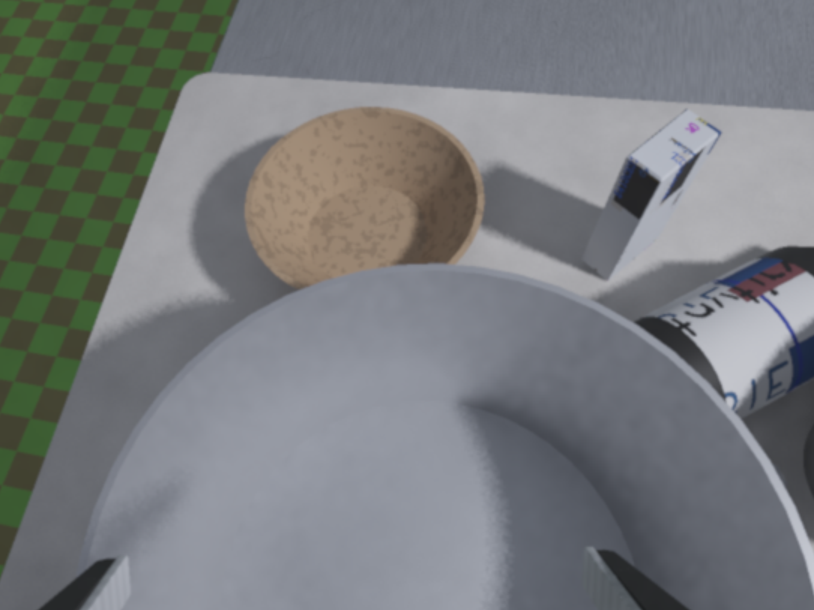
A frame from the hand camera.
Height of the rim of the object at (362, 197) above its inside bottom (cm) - 2.6 cm
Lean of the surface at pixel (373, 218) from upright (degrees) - 90 deg
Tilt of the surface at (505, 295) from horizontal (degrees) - 80 deg
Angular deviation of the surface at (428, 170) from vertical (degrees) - 38 deg
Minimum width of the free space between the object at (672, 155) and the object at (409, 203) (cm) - 4.5 cm
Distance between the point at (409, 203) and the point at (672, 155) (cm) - 11.0 cm
